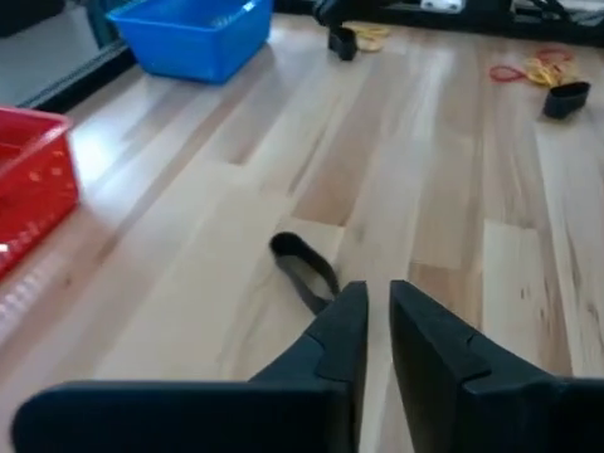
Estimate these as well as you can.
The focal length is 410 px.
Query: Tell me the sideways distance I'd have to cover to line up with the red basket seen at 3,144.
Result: Left: 9.4 inches
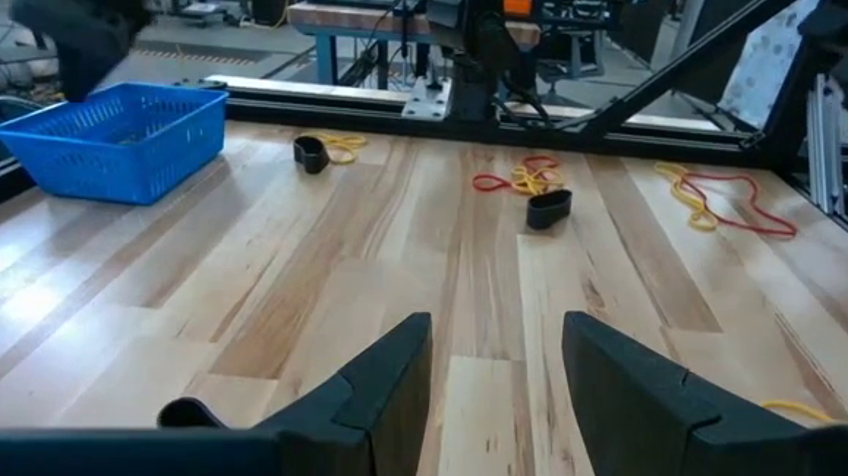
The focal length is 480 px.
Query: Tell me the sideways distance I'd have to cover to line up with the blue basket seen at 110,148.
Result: Left: 10.5 inches
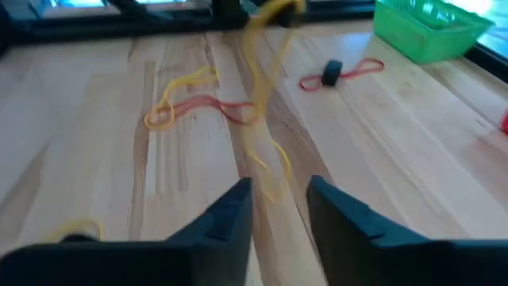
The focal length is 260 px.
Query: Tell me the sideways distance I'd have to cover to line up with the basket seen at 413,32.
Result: Right: 8.8 inches
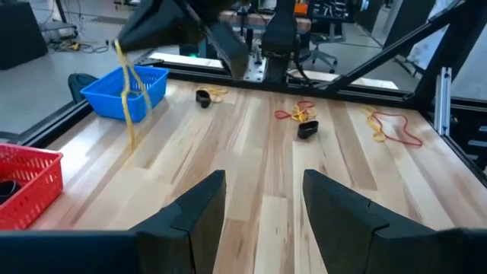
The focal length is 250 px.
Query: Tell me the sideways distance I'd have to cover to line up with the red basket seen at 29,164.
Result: Left: 11.7 inches
